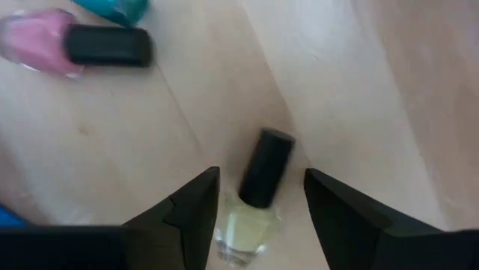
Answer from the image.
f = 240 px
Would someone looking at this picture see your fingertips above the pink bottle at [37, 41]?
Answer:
No.
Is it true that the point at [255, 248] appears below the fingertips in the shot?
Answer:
Yes.
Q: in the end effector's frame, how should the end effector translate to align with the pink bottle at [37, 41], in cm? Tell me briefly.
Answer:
Slide 9.1 centimeters to the left and 5.7 centimeters up.
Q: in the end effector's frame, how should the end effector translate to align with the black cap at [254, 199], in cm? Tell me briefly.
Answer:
Slide 0.4 centimeters to the left and 0.5 centimeters down.
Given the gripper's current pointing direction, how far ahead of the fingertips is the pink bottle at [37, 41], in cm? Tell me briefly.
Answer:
I'd say 0.7 centimeters.
